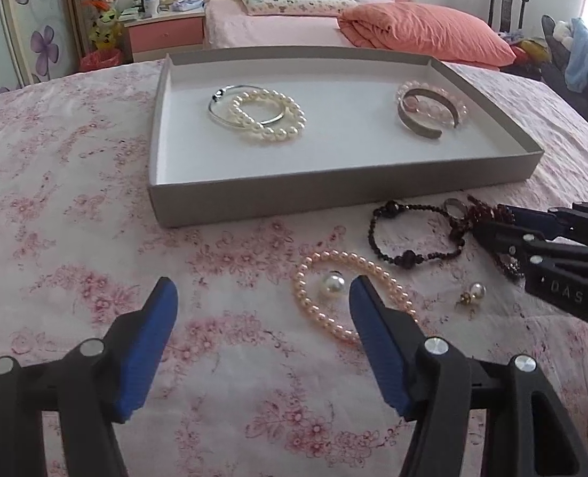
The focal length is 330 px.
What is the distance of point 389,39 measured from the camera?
100.6cm

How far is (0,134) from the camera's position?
0.766ft

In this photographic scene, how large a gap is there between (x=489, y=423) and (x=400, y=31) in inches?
49.53

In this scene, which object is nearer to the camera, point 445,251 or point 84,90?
point 445,251

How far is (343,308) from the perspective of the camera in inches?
6.62

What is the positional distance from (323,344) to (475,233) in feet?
0.441

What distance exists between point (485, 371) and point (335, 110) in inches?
10.41

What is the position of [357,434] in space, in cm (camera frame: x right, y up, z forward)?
(3.0, -8.9, 12.8)

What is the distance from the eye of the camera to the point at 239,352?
147 mm

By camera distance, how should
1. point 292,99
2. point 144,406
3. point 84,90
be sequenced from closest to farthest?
1. point 144,406
2. point 292,99
3. point 84,90

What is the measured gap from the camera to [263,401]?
134 millimetres

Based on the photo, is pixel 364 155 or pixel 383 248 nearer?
pixel 383 248

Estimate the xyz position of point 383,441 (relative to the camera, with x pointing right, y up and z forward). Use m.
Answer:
(0.042, -0.094, 0.125)

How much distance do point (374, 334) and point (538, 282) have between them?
0.334ft

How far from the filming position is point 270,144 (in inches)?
9.66

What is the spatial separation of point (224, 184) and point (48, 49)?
6.062 feet

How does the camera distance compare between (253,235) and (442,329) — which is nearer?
(442,329)

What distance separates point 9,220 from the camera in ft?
0.562

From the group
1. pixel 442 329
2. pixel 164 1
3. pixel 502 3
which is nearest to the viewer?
pixel 442 329

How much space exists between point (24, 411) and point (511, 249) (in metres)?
0.235

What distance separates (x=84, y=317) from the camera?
5.67 inches

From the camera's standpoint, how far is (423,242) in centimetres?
20.1

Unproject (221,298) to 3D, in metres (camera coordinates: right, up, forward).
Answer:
(-0.037, -0.031, 0.164)
